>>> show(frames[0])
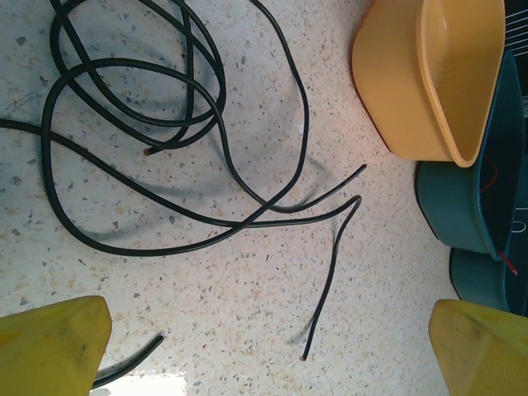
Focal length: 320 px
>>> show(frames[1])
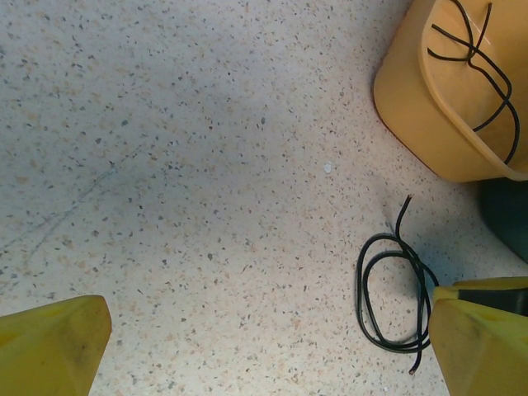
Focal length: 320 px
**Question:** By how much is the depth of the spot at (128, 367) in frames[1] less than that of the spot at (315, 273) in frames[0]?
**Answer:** 7 cm

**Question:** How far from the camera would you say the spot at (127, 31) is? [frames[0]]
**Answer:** 15 cm

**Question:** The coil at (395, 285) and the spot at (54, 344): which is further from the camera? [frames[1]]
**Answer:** the coil at (395, 285)

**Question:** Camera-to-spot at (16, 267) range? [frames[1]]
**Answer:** 16 cm

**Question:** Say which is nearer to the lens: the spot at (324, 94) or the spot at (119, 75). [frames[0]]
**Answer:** the spot at (119, 75)

